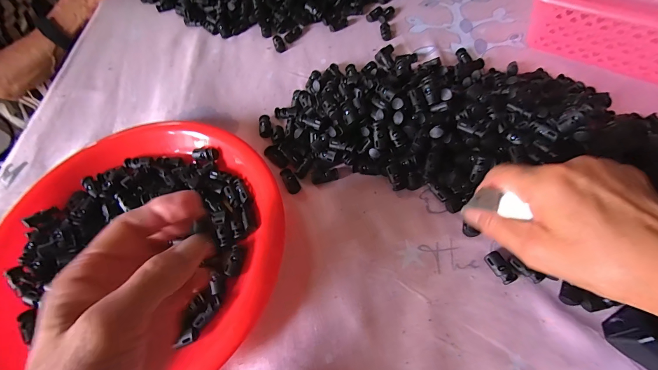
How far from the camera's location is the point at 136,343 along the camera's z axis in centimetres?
15.1

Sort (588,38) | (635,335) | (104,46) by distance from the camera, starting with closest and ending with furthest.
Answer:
(635,335) → (588,38) → (104,46)

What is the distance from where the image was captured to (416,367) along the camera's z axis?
0.231m

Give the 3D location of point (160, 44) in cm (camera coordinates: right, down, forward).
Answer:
(-23.8, -19.8, 43.2)

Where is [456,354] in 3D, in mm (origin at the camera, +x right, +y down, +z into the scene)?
(98, 130, 235)

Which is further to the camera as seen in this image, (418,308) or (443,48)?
(443,48)

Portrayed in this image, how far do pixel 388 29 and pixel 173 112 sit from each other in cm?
29.9

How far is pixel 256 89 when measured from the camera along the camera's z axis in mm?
387

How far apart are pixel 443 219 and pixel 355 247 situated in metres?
0.088

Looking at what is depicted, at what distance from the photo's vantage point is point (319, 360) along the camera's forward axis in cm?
23.7

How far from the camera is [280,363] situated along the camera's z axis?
0.238 m

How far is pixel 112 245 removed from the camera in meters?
0.177

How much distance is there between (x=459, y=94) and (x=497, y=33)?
0.186 meters

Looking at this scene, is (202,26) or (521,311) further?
(202,26)

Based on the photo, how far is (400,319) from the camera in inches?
9.81

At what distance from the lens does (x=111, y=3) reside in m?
0.491

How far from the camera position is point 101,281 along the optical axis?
0.169 meters

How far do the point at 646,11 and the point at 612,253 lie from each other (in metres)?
0.439

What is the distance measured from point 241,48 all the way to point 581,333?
47.5 cm

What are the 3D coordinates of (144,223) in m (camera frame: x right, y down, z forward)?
(-0.112, 0.023, 0.186)

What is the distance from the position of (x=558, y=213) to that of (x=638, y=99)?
0.260 metres

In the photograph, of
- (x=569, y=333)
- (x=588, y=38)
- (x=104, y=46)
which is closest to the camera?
(x=569, y=333)

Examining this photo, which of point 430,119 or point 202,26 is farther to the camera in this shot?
point 202,26
